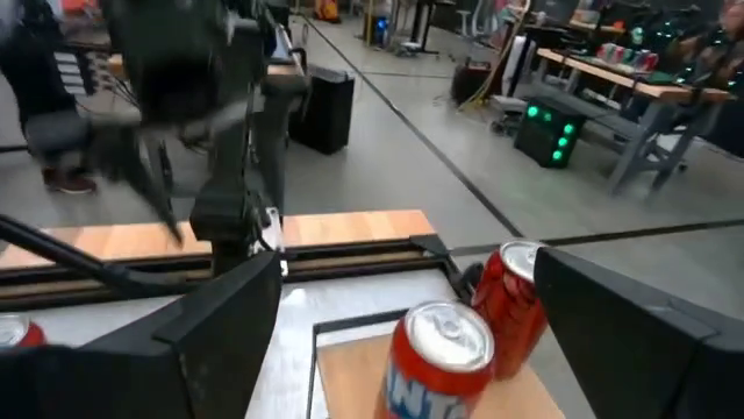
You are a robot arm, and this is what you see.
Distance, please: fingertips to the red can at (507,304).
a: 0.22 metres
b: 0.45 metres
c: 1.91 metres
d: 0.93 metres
a
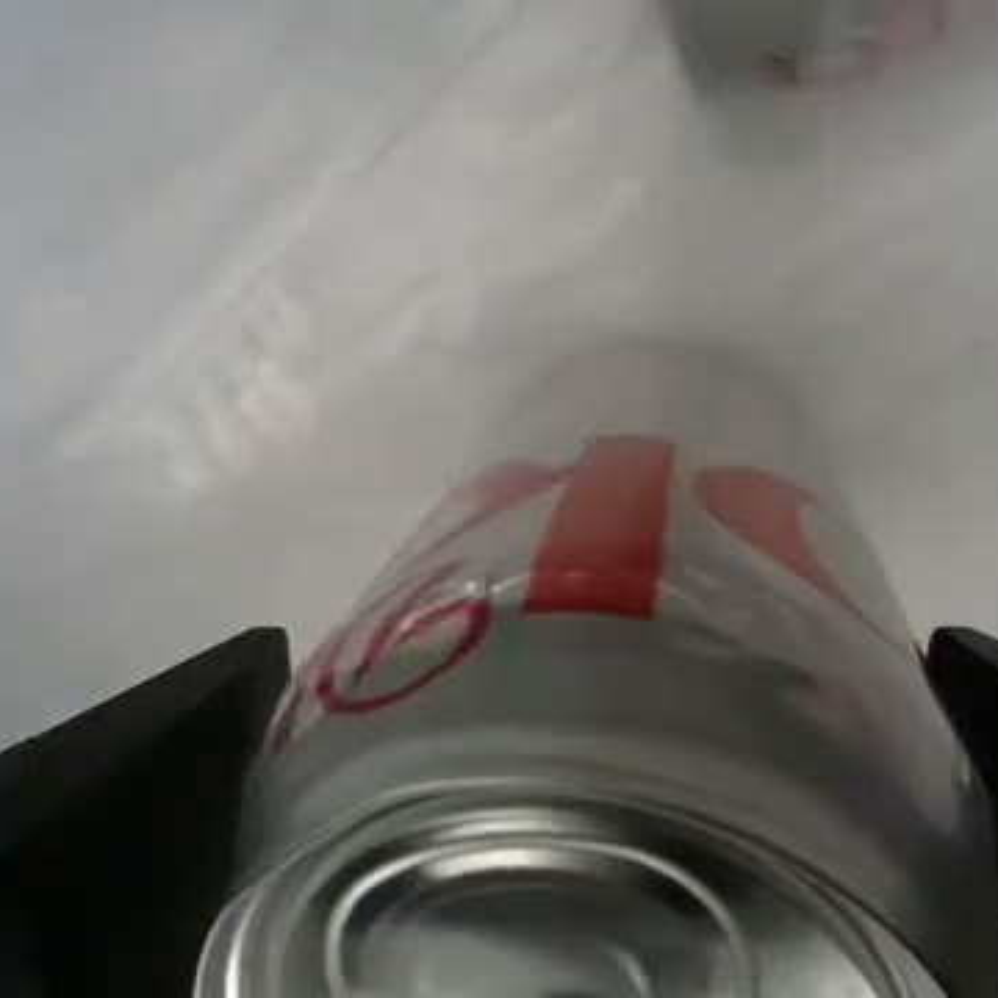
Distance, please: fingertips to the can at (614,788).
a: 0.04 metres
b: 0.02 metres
a
